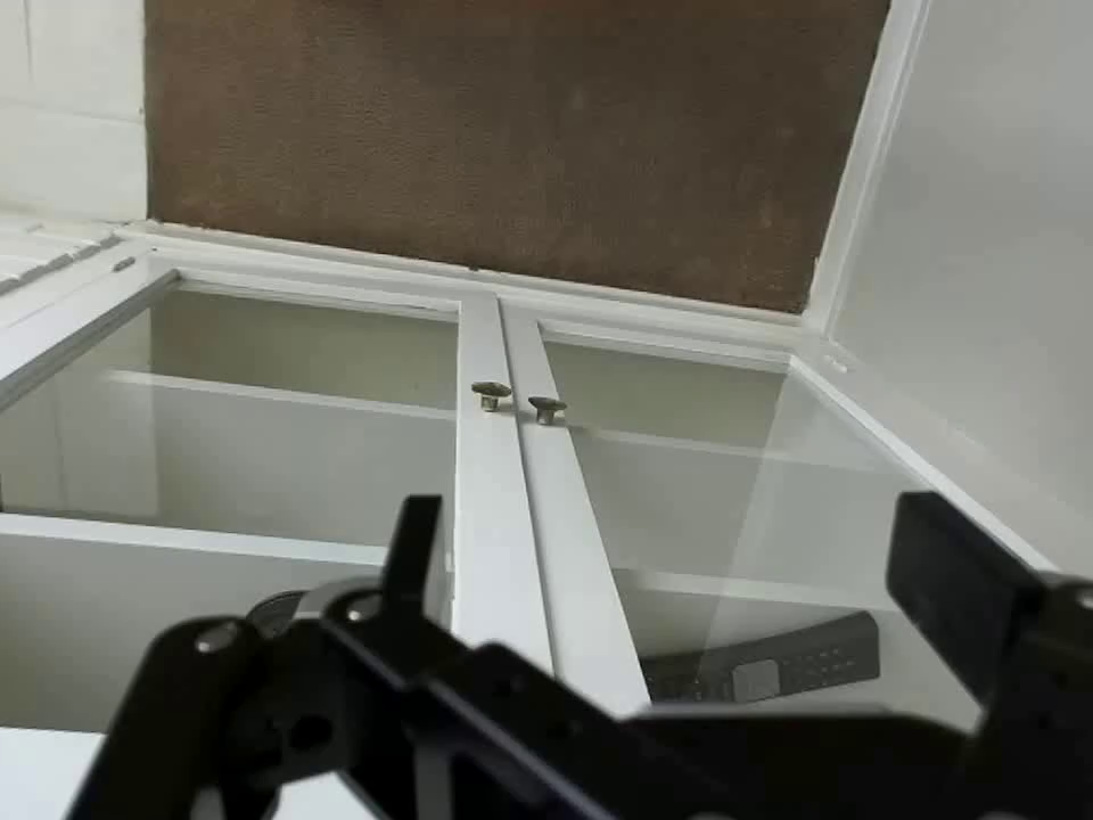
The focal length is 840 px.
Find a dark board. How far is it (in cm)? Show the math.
Location: (583, 140)
Opposite edges: (149, 155), (844, 155)
Size in pixels = 844 - 149 = 695 px
Real size: about 73.3 cm
Distance from the camera = focal length * real size / size in pixels = 840 * 73.3 / 695 = 88.6 cm
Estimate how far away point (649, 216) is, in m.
0.907
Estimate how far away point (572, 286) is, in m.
0.926
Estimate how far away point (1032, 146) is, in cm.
62.2
